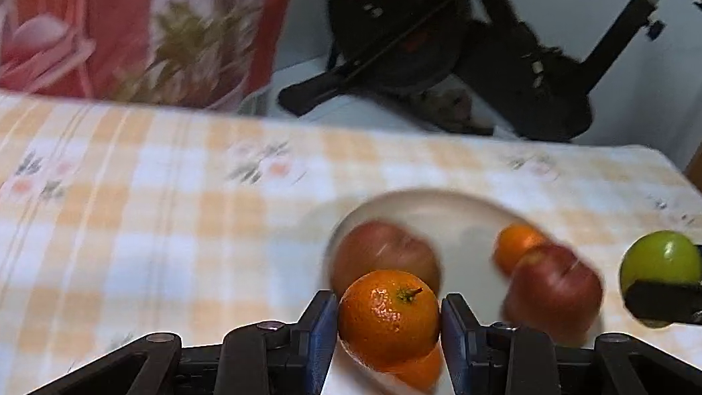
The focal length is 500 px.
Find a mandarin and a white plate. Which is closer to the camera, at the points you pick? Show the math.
Mandarin: at (388, 320), depth ≈ 13.4 cm
White plate: at (464, 214), depth ≈ 39.1 cm
Comparison: 13.4 < 39.1
Closer to the camera: mandarin
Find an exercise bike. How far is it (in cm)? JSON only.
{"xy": [464, 0], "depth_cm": 124.3}
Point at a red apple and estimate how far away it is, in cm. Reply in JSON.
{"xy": [554, 292], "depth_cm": 28.9}
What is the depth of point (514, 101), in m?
1.320
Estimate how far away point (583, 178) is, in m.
0.523
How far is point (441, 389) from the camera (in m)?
0.273
